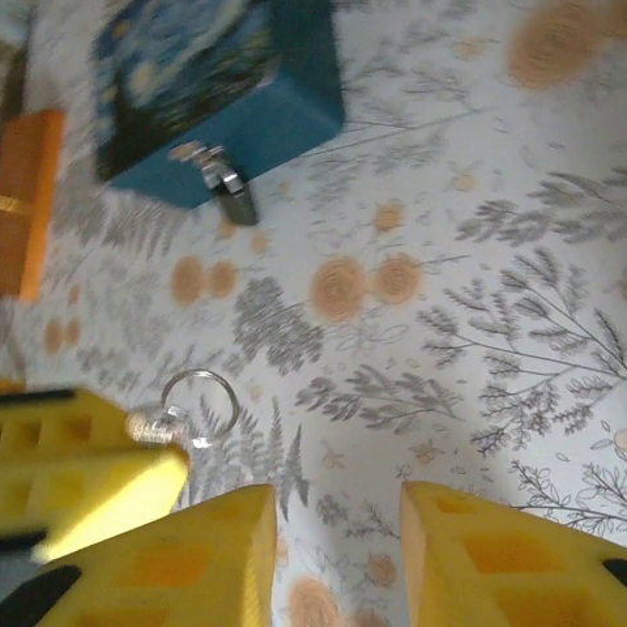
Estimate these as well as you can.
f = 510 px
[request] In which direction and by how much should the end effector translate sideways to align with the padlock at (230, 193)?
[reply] Left 6.7 cm
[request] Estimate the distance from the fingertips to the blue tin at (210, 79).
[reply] Roughly 27.3 cm
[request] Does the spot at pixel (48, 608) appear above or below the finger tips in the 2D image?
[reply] Below
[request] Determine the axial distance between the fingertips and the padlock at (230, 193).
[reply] Roughly 27.6 cm
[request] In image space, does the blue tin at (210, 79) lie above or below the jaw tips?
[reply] Above
